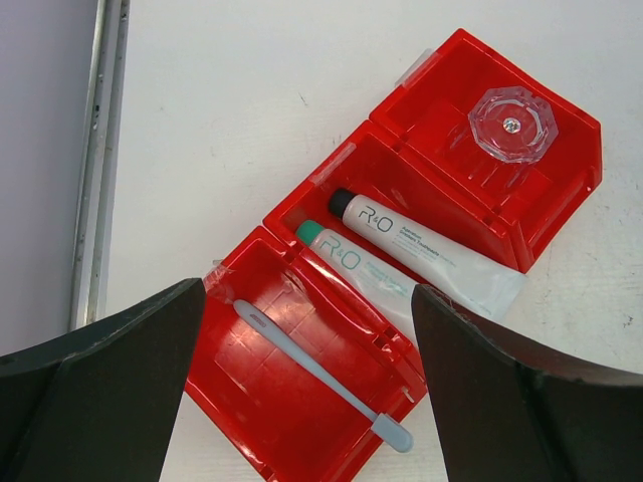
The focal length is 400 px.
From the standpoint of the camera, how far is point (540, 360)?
0.077 meters

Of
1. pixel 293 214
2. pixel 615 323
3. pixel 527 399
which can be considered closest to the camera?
pixel 527 399

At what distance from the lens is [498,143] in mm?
289

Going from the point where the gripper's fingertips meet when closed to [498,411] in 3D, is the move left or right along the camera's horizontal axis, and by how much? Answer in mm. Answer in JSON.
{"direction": "right", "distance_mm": 40}

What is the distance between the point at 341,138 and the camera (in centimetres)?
39.7

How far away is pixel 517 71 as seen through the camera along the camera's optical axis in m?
0.321

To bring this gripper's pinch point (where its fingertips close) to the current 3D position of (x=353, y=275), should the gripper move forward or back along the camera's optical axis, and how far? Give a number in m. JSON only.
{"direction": "forward", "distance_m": 0.168}

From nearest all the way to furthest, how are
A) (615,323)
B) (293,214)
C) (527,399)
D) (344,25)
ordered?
1. (527,399)
2. (293,214)
3. (615,323)
4. (344,25)

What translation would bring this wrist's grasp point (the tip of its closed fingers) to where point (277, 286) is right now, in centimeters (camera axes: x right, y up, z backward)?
(-3.2, -2.0, -20.4)

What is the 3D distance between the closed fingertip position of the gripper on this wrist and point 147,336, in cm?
6.2

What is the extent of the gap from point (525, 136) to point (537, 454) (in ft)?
0.910

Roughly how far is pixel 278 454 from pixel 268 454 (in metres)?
0.015

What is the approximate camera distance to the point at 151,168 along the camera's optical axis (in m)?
0.396

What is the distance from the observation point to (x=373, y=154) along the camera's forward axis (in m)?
0.325

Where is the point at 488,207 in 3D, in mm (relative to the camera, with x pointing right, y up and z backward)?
(124, 28, -288)

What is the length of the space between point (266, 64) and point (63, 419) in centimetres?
41.6

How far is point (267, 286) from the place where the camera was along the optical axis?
351mm

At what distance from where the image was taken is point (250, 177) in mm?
390

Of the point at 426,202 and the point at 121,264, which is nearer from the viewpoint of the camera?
the point at 426,202

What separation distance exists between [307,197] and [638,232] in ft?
1.033

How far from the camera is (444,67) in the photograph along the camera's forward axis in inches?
12.89

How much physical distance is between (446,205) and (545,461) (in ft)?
0.845

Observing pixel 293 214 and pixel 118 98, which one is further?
pixel 118 98

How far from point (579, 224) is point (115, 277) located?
0.440 m

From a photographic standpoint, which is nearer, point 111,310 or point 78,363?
point 78,363

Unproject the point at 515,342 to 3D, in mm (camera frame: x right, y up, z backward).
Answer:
(44, -22, -88)

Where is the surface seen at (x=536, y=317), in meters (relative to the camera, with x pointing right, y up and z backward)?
(0.193, -0.064, -0.349)
